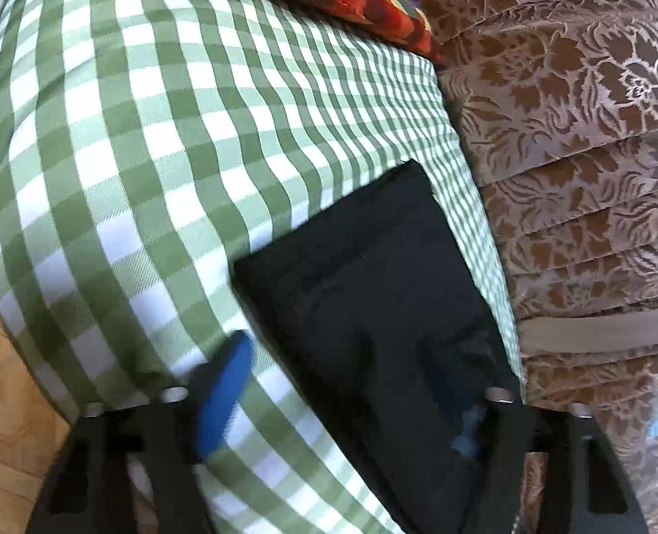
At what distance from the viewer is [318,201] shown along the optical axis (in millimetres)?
161

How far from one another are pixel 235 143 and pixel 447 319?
19.3 centimetres

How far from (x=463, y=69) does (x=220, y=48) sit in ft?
1.511

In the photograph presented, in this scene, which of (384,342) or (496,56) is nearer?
(384,342)

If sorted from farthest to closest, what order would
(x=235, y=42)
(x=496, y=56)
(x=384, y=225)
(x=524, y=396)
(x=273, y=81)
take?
1. (x=524, y=396)
2. (x=496, y=56)
3. (x=384, y=225)
4. (x=273, y=81)
5. (x=235, y=42)

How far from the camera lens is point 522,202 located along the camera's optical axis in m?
0.441

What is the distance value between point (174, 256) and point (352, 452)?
12.9 cm

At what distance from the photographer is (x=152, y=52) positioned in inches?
3.52

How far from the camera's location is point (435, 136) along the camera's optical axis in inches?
14.63

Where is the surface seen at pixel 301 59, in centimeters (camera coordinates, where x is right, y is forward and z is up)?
(-2.1, 18.0, 15.1)

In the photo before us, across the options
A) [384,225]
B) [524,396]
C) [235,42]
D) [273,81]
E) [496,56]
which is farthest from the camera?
[524,396]

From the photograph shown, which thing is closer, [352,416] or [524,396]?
[352,416]

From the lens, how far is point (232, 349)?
0.343 feet

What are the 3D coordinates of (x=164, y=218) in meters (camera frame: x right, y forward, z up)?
(-0.059, 0.095, 0.017)

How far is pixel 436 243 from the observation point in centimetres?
23.3

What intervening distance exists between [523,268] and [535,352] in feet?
0.716

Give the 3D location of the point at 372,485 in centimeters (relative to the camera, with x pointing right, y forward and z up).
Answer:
(2.5, 14.5, -13.2)

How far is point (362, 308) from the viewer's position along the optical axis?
0.511 ft

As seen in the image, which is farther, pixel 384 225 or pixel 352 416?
pixel 384 225

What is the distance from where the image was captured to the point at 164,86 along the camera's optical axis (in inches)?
3.75

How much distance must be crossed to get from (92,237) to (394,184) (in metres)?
0.194

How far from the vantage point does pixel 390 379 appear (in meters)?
0.157

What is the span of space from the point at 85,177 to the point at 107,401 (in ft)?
0.251
